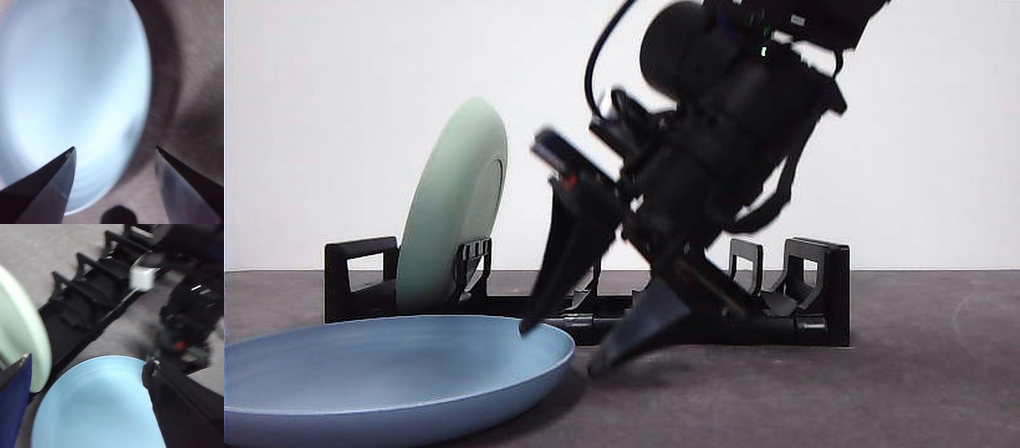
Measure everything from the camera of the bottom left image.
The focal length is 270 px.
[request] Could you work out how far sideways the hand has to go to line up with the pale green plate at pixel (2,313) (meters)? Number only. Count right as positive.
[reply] -0.127
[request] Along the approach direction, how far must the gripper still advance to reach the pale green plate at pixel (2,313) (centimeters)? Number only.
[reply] 26.1
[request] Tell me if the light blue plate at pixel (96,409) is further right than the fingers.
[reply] yep
